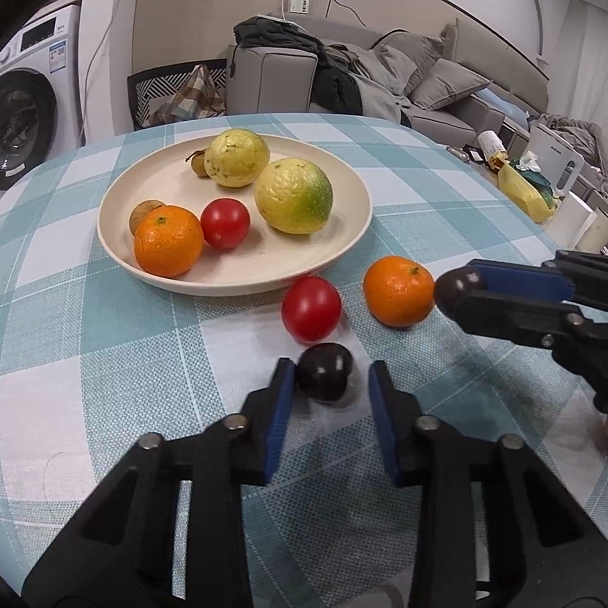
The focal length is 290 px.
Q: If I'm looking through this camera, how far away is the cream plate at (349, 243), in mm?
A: About 155 mm from the camera.
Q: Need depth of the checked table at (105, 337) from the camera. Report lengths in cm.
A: Maybe 11.8 cm.
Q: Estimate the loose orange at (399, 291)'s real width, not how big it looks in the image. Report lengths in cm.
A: Probably around 4.0 cm.
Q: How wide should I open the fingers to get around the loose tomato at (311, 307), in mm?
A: That'd be about 30 mm.
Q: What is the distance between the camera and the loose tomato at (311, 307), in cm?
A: Close to 12.7 cm.
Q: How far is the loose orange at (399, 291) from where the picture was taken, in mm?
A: Approximately 140 mm.
